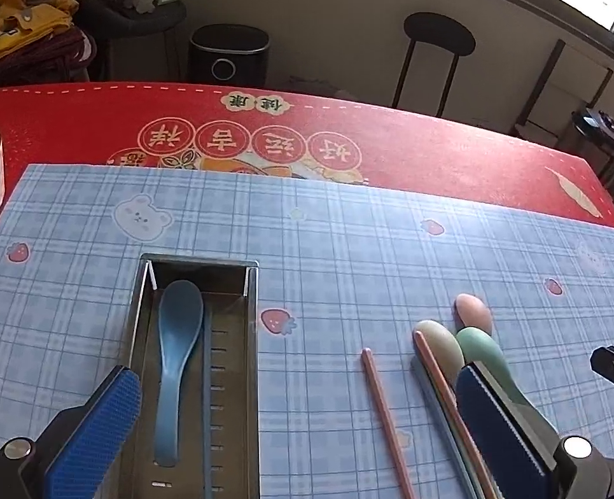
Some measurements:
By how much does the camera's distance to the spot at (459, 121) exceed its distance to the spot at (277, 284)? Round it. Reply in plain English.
Something like 108 cm.
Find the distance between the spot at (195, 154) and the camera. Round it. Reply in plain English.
Somewhere near 45 cm.
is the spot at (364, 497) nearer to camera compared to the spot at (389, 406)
yes
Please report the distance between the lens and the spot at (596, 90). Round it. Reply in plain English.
The spot at (596, 90) sits about 129 cm away.
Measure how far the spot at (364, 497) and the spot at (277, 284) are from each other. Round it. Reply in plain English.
approx 20 cm
